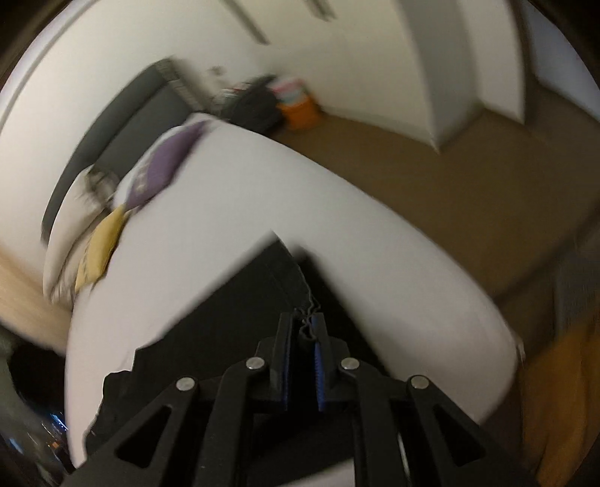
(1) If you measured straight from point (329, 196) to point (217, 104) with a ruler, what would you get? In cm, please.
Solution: 182.4 centimeters
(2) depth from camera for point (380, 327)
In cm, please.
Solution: 18.5 centimeters
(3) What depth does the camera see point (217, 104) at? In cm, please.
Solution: 149.0 centimeters
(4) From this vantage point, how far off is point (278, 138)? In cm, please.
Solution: 150.9 centimeters
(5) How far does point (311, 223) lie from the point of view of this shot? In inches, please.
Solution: 11.3 inches
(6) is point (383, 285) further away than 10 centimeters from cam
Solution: Yes
